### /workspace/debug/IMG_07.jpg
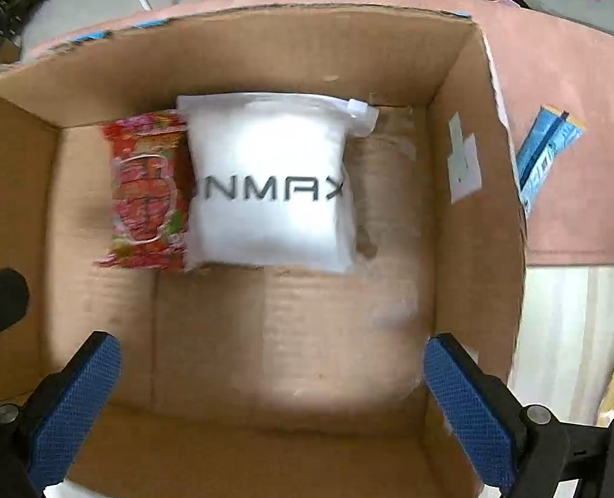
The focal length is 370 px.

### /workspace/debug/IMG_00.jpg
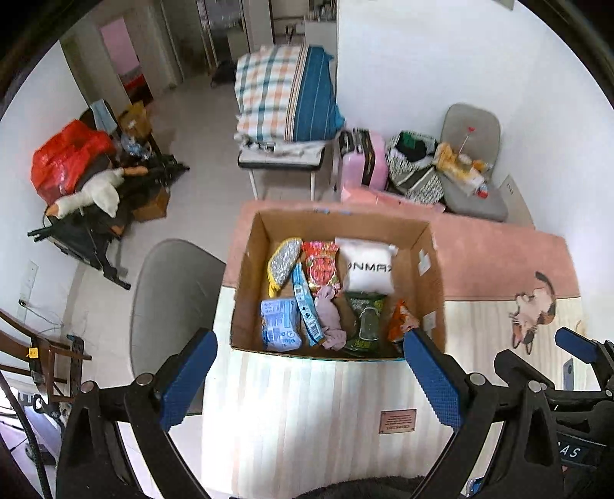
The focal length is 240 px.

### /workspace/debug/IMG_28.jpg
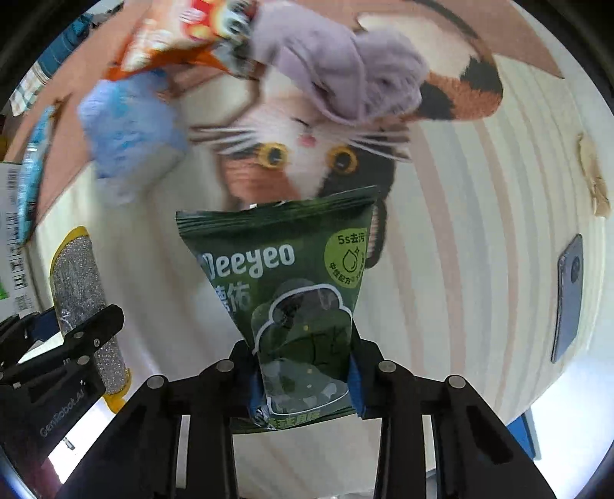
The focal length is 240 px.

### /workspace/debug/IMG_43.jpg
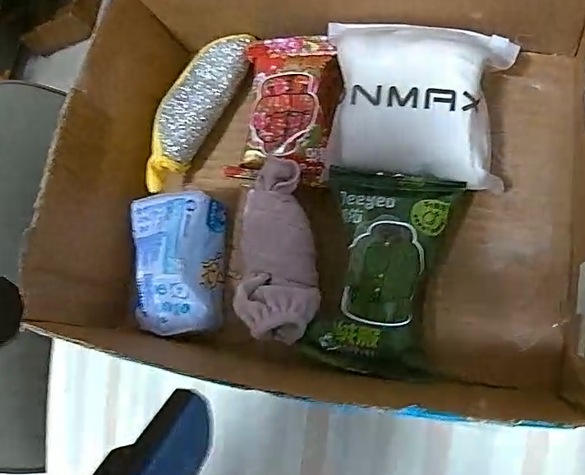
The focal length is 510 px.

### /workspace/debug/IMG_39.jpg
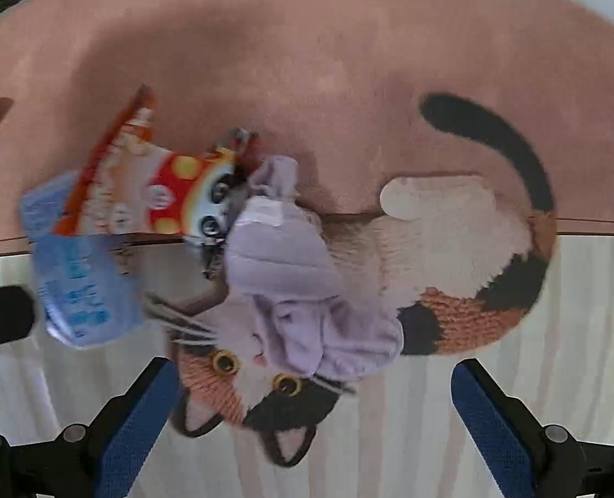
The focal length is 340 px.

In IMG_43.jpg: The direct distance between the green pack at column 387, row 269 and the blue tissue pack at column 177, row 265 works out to 5.6 in.
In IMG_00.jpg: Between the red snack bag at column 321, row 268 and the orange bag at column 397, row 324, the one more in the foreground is the orange bag.
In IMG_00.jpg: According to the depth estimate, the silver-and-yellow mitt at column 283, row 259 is 18.1 in from the camera.
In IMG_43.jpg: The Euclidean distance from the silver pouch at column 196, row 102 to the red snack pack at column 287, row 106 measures 2.9 in.
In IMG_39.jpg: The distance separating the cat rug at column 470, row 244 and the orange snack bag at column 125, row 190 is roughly 7.5 in.
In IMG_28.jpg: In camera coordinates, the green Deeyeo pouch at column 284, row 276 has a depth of 3.1 in.
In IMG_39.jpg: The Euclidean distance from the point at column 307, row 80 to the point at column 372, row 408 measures 7.9 in.
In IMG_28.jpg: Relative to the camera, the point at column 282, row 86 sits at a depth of 4.5 in.
